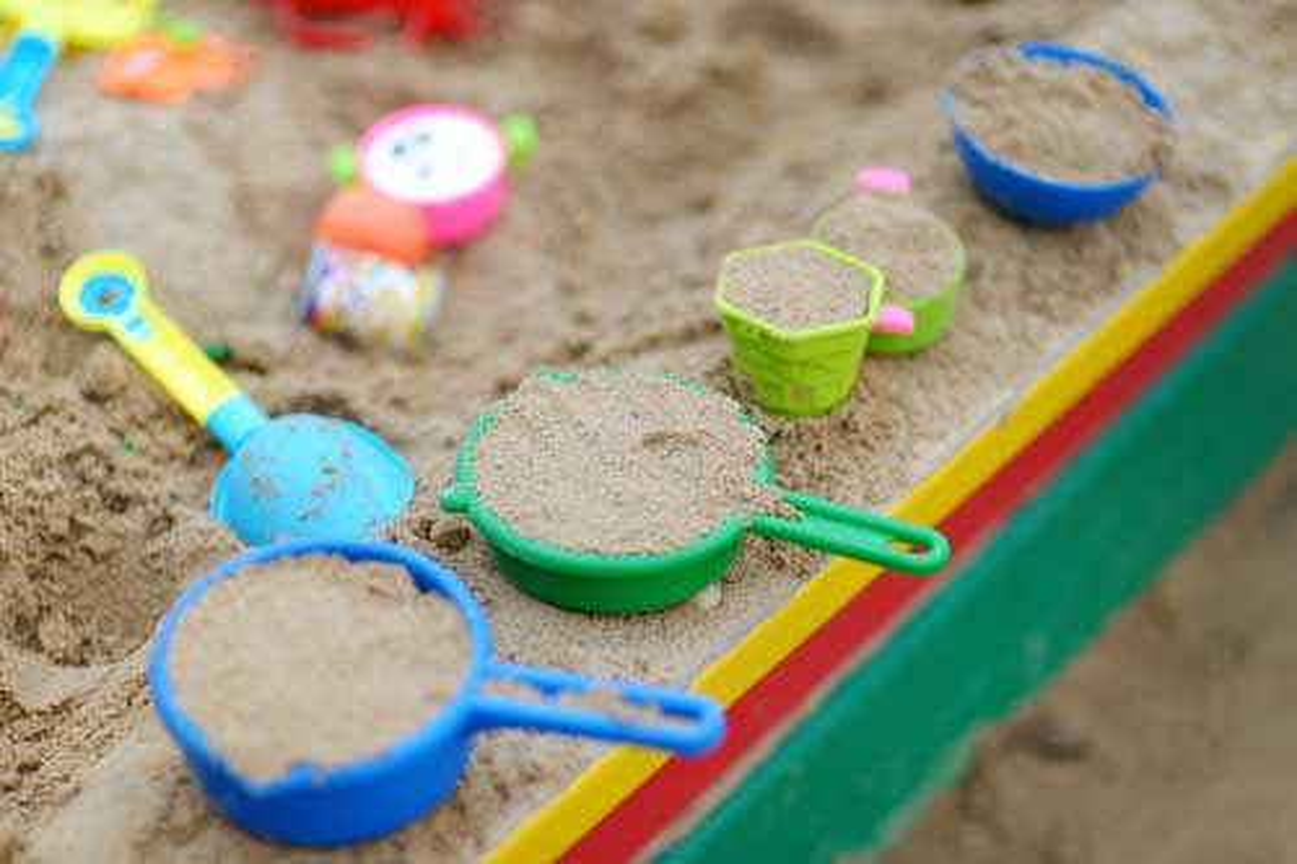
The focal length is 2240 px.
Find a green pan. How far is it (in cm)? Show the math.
Position in the image: (686, 561)
Opposite edges: (442, 504), (945, 546)
Size in the image = √((945 - 442)² + (546 - 504)²) = 505 px
Actual size ≈ 18.5 cm
Distance from the camera = focal length · actual size / size in the image = 2240 · 18.5 / 505 = 82.1 cm
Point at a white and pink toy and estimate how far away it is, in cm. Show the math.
Position in the image: (444, 164)
Opposite edges: (359, 154), (517, 164)
Size in the image = √((517 - 359)² + (164 - 154)²) = 158 px
Actual size ≈ 8.0 cm
Distance from the camera = focal length · actual size / size in the image = 2240 · 8.0 / 158 = 113.4 cm
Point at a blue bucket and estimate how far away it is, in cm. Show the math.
Position in the image: (424, 748)
Opposite edges: (175, 738), (714, 707)
Size in the image = √((714 - 175)² + (738 - 707)²) = 540 px
Actual size ≈ 17.8 cm
Distance from the camera = focal length · actual size / size in the image = 2240 · 17.8 / 540 = 73.8 cm
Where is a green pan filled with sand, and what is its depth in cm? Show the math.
Position in the image: (644, 494)
Opposite edges: (457, 468), (945, 540)
Size in the image = √((945 - 457)² + (540 - 468)²) = 493 px
Actual size ≈ 18.3 cm
Distance from the camera = focal length · actual size / size in the image = 2240 · 18.3 / 493 = 83.1 cm
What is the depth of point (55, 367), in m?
0.972
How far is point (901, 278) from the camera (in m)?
0.941
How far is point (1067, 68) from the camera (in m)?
1.047
